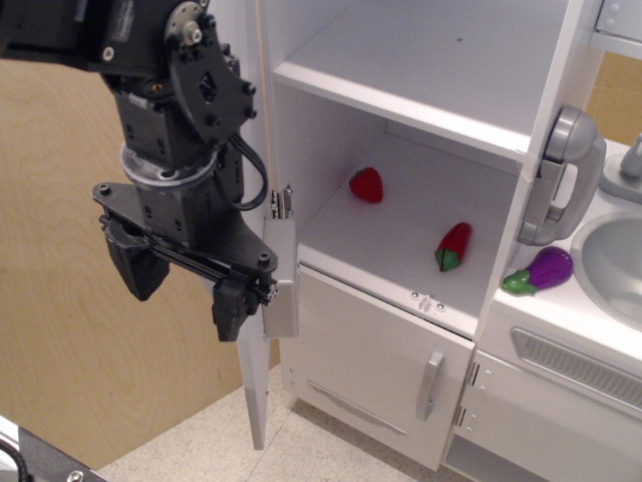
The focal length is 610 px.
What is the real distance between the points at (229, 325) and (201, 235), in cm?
5.3
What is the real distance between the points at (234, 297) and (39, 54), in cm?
14.7
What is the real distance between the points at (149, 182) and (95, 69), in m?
0.072
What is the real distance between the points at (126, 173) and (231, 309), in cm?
8.4
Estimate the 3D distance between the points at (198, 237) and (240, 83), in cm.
7.6
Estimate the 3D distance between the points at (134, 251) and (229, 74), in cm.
11.8
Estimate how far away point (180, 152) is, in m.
0.240
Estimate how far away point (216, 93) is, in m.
0.232
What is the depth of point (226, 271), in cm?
29.7
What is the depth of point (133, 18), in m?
0.182
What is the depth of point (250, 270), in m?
0.278
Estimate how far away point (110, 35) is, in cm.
17.7
